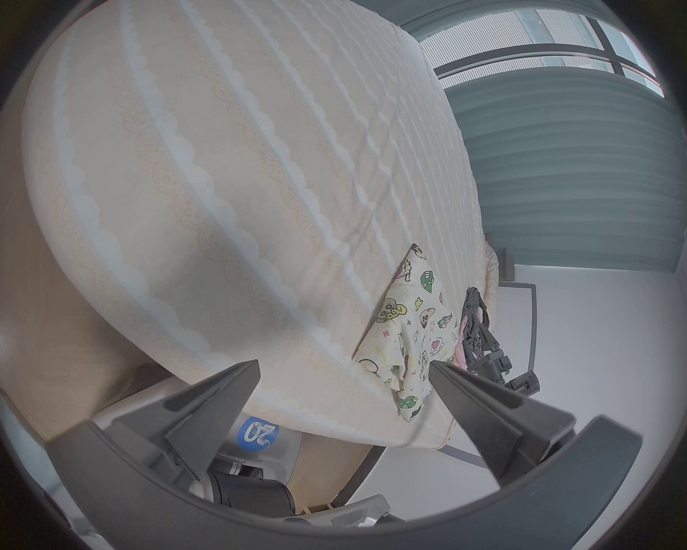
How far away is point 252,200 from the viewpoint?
130mm

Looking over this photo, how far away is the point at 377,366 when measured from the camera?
199mm

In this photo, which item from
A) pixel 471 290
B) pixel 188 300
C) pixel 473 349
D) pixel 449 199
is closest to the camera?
pixel 188 300

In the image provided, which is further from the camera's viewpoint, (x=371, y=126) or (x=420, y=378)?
(x=420, y=378)

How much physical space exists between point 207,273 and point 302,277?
0.258 ft

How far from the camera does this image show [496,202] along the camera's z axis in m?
1.213

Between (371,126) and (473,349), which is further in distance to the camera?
(473,349)

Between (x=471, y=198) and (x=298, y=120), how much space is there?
3.373 ft

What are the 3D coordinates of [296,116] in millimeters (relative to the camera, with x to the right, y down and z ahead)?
(-48, -161, 149)

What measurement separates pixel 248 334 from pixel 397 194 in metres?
0.281

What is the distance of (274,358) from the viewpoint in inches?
5.78

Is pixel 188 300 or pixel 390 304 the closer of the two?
pixel 188 300

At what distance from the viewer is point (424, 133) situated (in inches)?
15.12

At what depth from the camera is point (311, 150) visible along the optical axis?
16.5 cm

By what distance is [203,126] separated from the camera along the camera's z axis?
3.74 inches

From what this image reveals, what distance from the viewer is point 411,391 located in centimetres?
26.8

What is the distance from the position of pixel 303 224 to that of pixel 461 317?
2.420 ft

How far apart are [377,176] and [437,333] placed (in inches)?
12.52

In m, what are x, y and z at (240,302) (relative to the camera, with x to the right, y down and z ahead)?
(-0.078, 0.020, 0.127)

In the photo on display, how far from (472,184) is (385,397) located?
118.8cm

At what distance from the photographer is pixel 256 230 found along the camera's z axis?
5.27 inches

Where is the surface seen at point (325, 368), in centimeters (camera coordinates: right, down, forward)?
(-2.0, 9.9, 18.5)

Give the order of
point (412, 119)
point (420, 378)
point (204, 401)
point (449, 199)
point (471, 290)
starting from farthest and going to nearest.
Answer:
1. point (471, 290)
2. point (449, 199)
3. point (412, 119)
4. point (420, 378)
5. point (204, 401)
